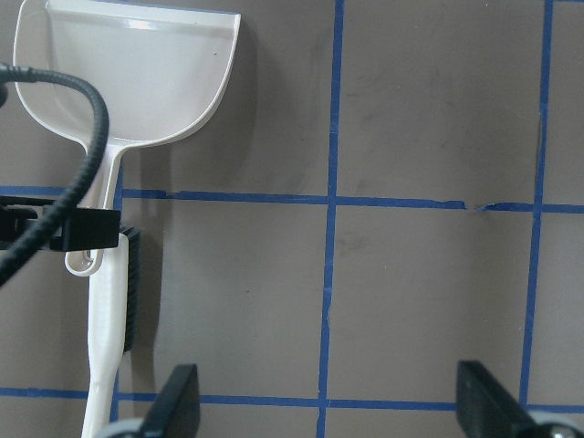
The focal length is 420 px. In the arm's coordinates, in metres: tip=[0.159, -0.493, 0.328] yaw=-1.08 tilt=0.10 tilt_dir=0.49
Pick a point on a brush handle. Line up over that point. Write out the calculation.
Brush handle: at (108, 283)
Going straight down, the gripper lands at: (305, 270)
Offset right in the image: about -0.205 m
Offset up in the image: about -0.003 m
Image right, in the arm's axes = (cos(yaw), sin(yaw)) = (cos(-1.08), sin(-1.08)) = (0.471, -0.882)
Image up, in the arm's axes = (-sin(yaw), cos(yaw)) = (0.882, 0.471)
Move = offset right * image right + offset up * image up = -0.205 * (0.471, -0.882) + (-0.003) * (0.882, 0.471) = (-0.099, 0.179) m
Goal = tip + move = (0.159, -0.493) + (-0.099, 0.179) = (0.060, -0.314) m
Length of the move = sqrt((-0.099)^2 + 0.179^2) = 0.205 m
Already lined up (within 0.02 m)? 0.205 >= 0.02, so no
